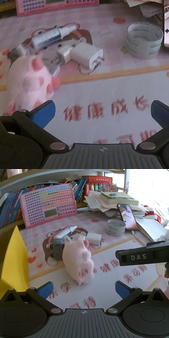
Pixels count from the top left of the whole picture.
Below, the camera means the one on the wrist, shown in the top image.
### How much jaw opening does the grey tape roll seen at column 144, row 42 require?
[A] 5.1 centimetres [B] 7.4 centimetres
B

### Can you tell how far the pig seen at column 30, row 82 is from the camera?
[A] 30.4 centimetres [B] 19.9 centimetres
B

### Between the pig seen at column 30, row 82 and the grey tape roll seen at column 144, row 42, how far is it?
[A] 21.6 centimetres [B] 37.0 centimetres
A

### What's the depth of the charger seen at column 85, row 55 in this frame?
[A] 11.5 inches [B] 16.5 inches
A

